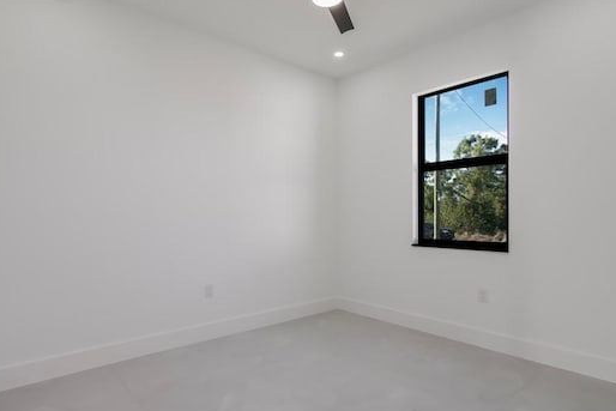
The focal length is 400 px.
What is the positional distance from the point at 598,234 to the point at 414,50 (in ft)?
7.30

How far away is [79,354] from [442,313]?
296cm

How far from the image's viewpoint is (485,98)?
11.6 ft

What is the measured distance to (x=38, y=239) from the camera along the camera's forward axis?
262 cm

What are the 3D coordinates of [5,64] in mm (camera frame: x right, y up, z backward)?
(-1953, 912, -2485)

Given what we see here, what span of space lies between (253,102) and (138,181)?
1.39 metres

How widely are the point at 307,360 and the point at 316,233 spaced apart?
5.49ft

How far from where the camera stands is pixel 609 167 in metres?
2.74

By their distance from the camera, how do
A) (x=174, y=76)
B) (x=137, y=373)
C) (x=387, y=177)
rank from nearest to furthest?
(x=137, y=373)
(x=174, y=76)
(x=387, y=177)

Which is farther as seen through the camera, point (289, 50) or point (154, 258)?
point (289, 50)

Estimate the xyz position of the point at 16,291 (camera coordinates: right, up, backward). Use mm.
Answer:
(-1884, -556, -2528)

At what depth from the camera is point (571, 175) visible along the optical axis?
2.91m

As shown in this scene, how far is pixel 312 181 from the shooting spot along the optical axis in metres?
4.42

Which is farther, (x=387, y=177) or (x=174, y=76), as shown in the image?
(x=387, y=177)

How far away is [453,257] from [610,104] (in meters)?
1.61

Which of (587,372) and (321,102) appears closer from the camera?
(587,372)

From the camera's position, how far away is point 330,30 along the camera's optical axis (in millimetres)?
3430

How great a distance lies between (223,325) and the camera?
3.58 metres

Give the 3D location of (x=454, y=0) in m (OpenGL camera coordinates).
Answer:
(1.09, 1.53, -2.99)

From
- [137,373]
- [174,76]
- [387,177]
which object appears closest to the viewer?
[137,373]

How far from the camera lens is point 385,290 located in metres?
4.16

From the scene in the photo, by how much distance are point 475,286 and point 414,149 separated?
1380mm

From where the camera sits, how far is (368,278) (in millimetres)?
4331
